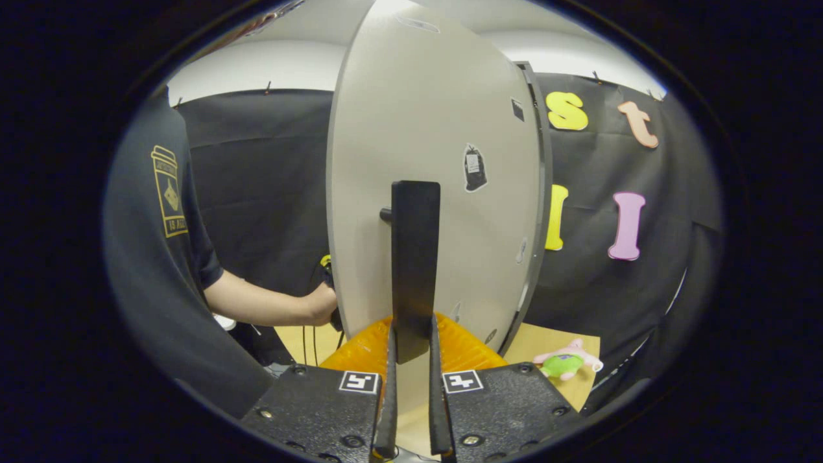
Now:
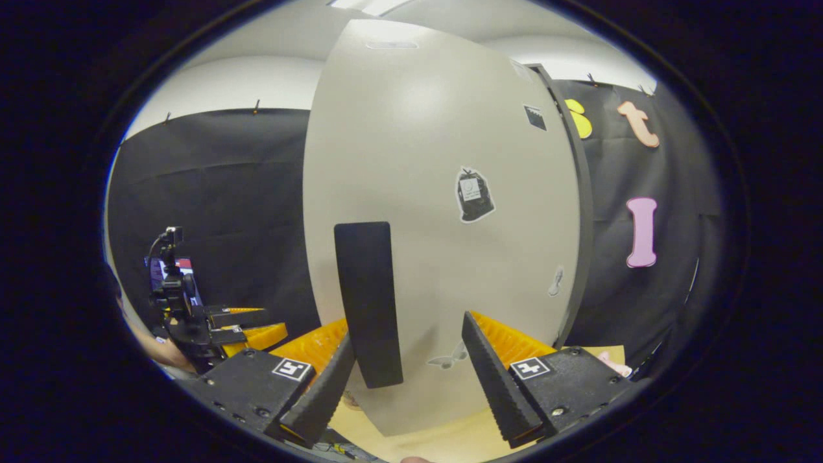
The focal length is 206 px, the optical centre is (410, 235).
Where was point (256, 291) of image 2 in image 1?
[262, 254]
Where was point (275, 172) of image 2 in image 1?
[285, 146]
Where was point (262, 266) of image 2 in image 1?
[269, 232]
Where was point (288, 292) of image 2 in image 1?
[291, 255]
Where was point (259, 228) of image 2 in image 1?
[268, 197]
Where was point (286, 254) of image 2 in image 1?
[292, 220]
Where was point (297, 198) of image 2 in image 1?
[304, 171]
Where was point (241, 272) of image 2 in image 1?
[249, 237]
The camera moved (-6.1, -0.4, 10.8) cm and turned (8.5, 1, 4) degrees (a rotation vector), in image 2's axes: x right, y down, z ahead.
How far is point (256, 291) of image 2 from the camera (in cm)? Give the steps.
Same point in image 1: (262, 254)
Lens distortion: too large to triangulate
Estimated depth ≈ 87.8 cm
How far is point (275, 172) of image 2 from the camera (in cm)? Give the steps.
Same point in image 1: (285, 146)
Lens distortion: too large to triangulate
Estimated depth ≈ 88.7 cm
